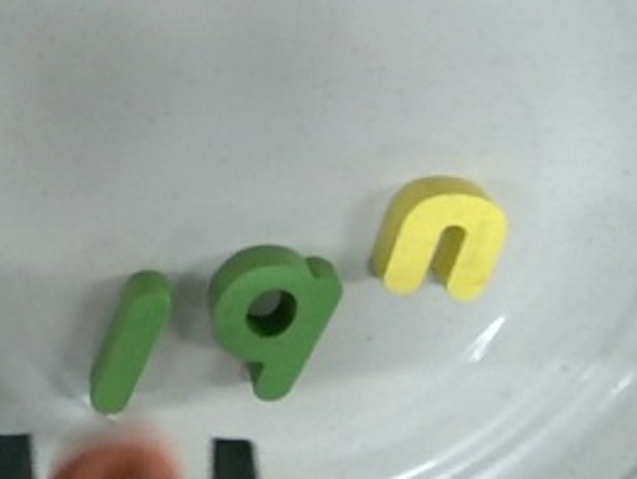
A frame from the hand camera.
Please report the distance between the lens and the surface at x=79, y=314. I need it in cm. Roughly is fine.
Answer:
19 centimetres
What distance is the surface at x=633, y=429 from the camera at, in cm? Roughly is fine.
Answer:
22 centimetres
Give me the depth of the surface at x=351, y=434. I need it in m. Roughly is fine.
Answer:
0.22 metres
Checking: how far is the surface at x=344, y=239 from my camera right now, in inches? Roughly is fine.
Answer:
8 inches
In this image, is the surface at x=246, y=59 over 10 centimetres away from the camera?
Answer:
Yes
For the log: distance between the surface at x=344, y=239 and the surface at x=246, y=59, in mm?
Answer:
46 millimetres
